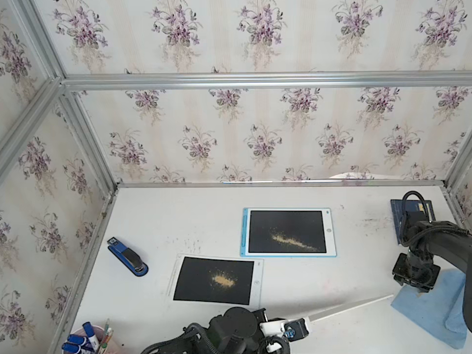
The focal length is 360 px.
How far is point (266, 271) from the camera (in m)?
1.015
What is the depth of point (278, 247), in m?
1.074
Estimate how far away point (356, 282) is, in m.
0.995
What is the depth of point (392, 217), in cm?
115.0
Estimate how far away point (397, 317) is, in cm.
93.7
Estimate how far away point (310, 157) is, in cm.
121.1
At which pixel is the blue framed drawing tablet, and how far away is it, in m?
(290, 232), 1.106 m
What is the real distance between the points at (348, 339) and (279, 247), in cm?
32.8
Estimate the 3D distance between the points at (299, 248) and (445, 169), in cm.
61.9
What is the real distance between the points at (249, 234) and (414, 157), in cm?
62.7
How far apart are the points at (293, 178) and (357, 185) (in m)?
0.230
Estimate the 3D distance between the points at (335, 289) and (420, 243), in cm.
30.6
